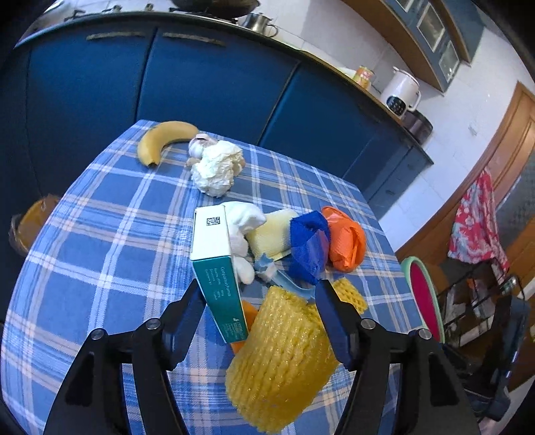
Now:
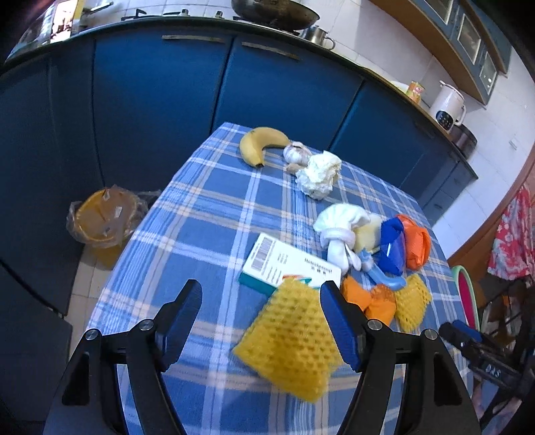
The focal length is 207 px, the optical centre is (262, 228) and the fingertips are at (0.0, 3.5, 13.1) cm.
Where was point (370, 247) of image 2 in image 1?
[277, 250]
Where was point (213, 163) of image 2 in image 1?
[108, 168]
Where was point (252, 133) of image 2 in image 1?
[152, 129]
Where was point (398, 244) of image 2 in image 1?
[314, 245]
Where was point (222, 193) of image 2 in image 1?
[107, 201]
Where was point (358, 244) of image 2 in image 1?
[256, 248]
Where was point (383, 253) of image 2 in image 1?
[293, 257]
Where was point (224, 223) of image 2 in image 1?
[101, 236]
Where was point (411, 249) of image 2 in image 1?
[336, 248]
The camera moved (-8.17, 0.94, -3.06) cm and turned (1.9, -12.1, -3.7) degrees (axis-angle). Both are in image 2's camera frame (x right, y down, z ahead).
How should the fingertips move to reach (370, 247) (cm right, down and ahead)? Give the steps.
In image 1: (277, 250)
Lens distortion: too large to triangulate
Estimated depth: about 24.4 cm
Right of the camera: about 14.1 cm
Down from the camera: about 2.5 cm
From the fingertips = (right, down, depth) - fingertips = (14.1, 2.5, 24.4) - (0.0, 3.5, 13.1) = (14.1, -1.0, 11.3) cm
Between the fingers? no
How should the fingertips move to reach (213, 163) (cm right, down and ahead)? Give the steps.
In image 1: (108, 168)
Lens distortion: too large to triangulate
Estimated depth: about 28.7 cm
Right of the camera: about -7.3 cm
Down from the camera: about -9.6 cm
From the fingertips = (right, down, depth) - fingertips = (-7.3, -9.6, 28.7) - (0.0, 3.5, 13.1) = (-7.3, -13.1, 15.6) cm
Between the fingers? no
